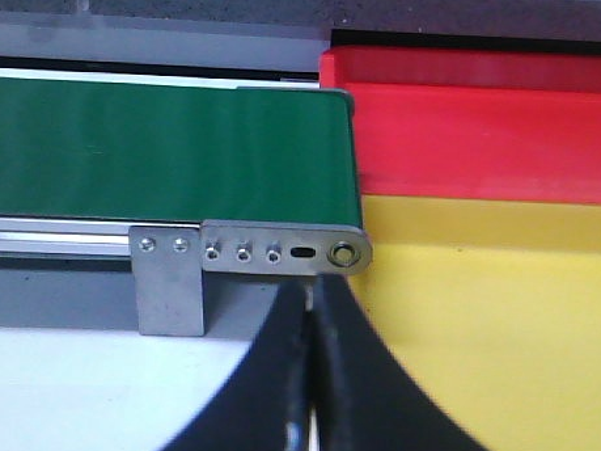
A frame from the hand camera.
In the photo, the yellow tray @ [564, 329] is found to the right of the gripper.
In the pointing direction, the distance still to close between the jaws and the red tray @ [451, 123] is 423 mm.
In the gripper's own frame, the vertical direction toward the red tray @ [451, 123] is down.
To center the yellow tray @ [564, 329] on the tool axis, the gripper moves 131 mm to the right and 138 mm down.
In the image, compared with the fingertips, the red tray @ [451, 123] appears higher.
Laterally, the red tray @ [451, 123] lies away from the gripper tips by 114 mm to the right.
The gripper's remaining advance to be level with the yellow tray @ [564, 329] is 192 mm.
